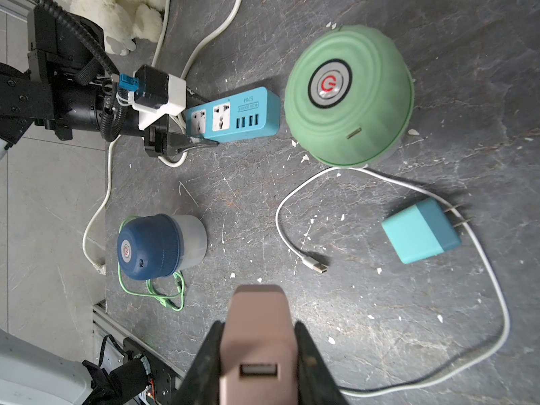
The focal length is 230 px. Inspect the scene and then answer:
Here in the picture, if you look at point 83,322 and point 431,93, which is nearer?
point 431,93

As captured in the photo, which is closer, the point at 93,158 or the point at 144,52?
the point at 144,52

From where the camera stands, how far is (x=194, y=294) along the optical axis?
40.3cm

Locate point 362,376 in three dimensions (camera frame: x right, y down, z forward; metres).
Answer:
(0.100, 0.175, 0.249)

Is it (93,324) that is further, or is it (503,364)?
(93,324)

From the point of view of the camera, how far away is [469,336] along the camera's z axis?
7.95 inches

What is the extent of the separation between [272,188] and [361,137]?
17.3 cm

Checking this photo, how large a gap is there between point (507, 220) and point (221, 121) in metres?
0.31

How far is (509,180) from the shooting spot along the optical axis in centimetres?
18.8

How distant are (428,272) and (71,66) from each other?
435 mm

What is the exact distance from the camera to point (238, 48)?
341 mm

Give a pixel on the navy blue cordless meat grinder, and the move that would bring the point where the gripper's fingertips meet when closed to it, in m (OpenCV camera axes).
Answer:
[150, 247], offset (-0.163, 0.007, 0.212)

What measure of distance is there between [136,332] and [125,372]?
88mm

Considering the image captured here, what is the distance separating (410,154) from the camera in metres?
0.22

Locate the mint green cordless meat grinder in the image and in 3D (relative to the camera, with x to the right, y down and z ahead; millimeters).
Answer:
(348, 95), at (49, -64, 146)

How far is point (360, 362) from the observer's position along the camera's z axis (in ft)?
0.82

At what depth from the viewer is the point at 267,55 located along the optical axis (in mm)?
313

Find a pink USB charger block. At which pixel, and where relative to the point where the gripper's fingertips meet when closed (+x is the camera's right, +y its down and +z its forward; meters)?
(258, 316), offset (-0.001, -0.014, -0.016)

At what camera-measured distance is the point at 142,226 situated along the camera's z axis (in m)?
0.31

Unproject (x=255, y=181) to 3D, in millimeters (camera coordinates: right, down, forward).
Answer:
(-21, -29, 326)
